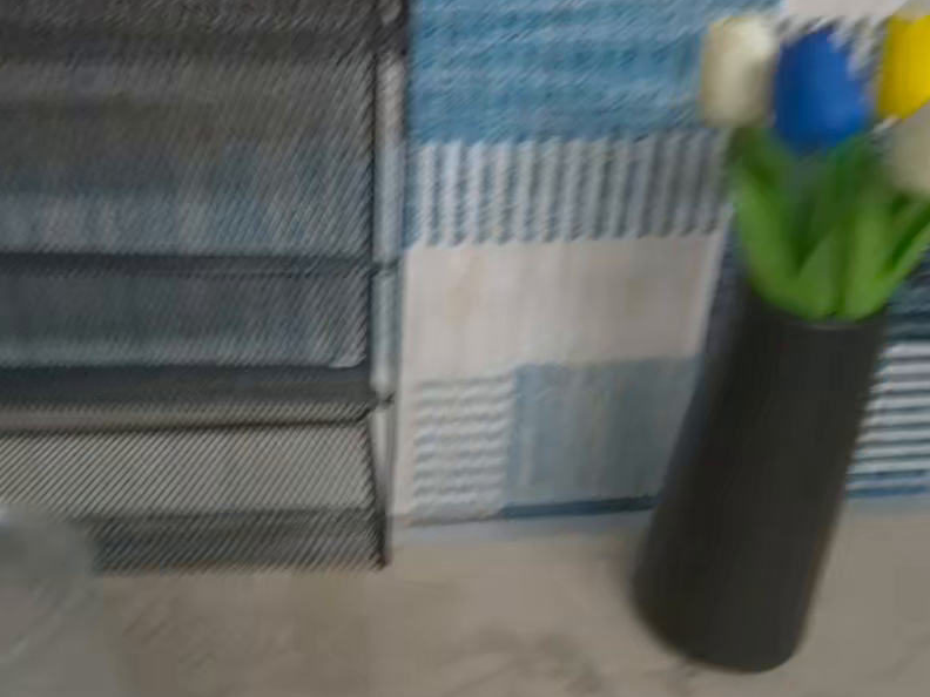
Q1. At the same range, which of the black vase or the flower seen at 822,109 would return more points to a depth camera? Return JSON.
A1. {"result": "the black vase"}

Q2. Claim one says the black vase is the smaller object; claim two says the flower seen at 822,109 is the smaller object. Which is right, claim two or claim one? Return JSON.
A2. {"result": "claim two"}

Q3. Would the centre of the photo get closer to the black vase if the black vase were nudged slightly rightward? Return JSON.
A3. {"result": "no"}

